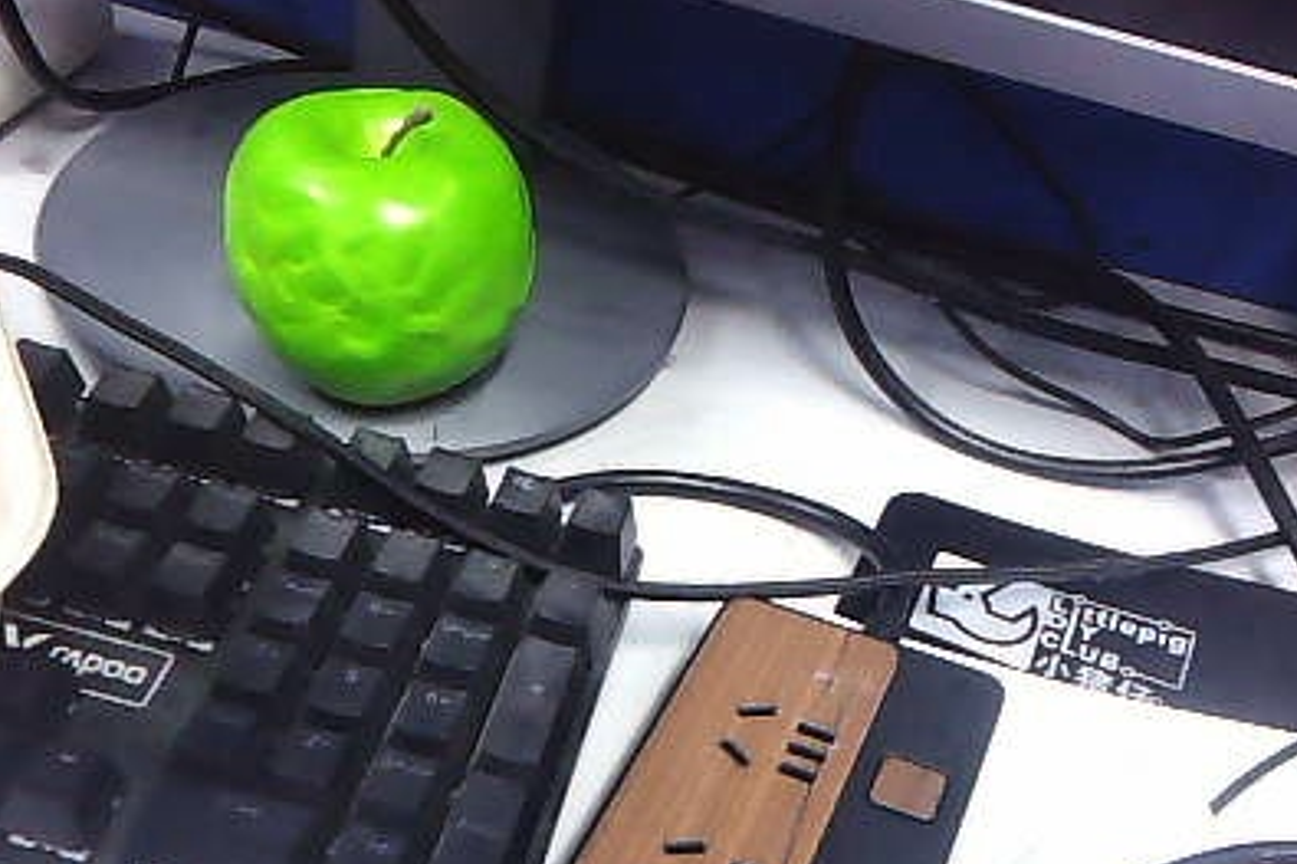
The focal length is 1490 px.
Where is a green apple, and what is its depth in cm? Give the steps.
Position in the image: (379, 238)
Edge pixels: (379, 90), (379, 405)
Size in the image = 405 - 90 = 315 px
True size ≈ 8.1 cm
Distance = focal length × true size / size in the image = 1490 × 8.1 / 315 = 38.3 cm
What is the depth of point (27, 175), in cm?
48.7
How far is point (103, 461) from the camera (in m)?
0.347
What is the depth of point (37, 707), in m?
0.303
